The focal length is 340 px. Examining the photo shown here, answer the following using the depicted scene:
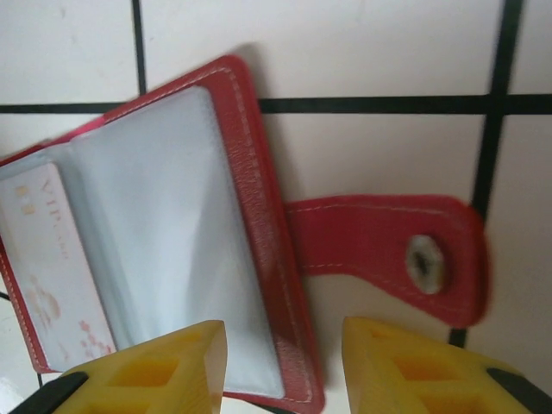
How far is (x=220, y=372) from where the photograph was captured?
8.7 centimetres

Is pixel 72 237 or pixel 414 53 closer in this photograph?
pixel 414 53

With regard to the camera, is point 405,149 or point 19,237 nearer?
point 405,149

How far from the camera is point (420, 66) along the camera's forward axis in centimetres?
7.4

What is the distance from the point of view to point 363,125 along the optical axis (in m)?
0.083

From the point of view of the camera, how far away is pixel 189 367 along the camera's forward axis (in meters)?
0.066

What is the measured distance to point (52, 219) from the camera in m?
0.133

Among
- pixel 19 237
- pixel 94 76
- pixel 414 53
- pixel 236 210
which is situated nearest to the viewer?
pixel 414 53

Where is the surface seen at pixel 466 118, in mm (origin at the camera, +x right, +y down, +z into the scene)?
(41, -20, 73)

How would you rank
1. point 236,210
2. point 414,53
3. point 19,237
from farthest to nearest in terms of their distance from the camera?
1. point 19,237
2. point 236,210
3. point 414,53

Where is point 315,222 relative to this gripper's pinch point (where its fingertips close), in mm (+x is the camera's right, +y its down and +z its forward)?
(9, -31, 0)

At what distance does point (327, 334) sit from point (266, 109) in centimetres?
6.7

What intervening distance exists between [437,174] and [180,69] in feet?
0.257

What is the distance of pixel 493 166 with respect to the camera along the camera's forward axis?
7.3 cm

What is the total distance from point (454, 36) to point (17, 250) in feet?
0.596

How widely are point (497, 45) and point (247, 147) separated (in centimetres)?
6.0

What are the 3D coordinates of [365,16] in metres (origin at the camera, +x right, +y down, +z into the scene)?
(0.020, -0.044, 0.077)

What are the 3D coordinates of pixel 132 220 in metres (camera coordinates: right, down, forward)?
(-0.049, 0.003, 0.117)

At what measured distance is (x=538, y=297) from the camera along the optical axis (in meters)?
0.074

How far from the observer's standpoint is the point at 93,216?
126 millimetres

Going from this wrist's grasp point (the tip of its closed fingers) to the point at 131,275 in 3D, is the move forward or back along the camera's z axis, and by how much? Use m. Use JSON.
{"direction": "forward", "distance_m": 0.030}

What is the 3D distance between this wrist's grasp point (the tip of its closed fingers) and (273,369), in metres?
0.020

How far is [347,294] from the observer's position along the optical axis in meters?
0.095

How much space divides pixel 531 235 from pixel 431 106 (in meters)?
0.035

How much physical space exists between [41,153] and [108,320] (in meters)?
0.070

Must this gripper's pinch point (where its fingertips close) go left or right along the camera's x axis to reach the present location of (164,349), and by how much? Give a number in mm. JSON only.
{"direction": "left", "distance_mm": 26}

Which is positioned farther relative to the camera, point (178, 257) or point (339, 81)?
point (178, 257)
